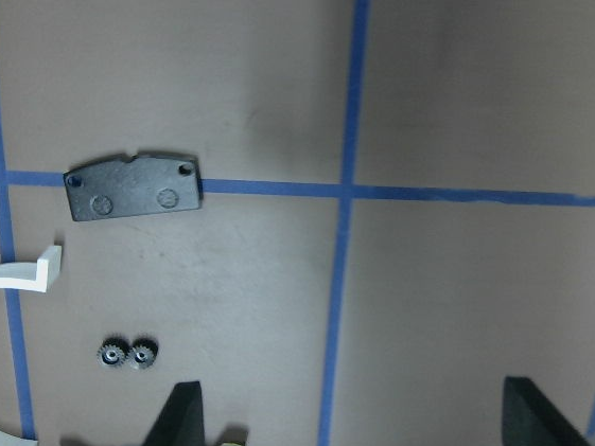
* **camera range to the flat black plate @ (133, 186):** 38.1 centimeters
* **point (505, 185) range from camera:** 39.5 centimeters
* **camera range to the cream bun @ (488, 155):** cream bun not found
